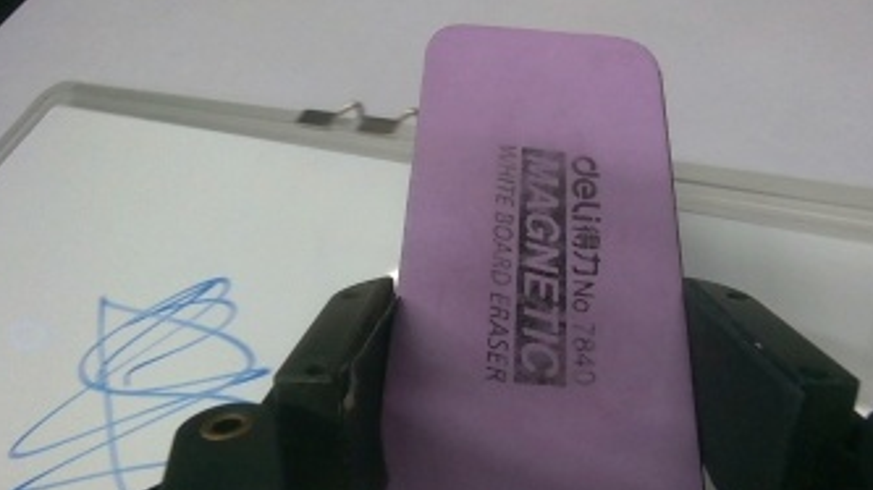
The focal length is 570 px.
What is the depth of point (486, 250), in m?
0.095
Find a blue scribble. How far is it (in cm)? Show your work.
Position in the image: (150, 339)
Endpoints: (44, 454), (230, 302)
Apparent size = sqrt((230 - 44)^2 + (454 - 302)^2) = 240 px
True size: about 8.7 cm
Depth = focal length * true size / apparent size = 570 * 8.7 / 240 = 20.7 cm
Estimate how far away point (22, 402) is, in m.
0.223
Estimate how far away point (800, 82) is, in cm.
19.7
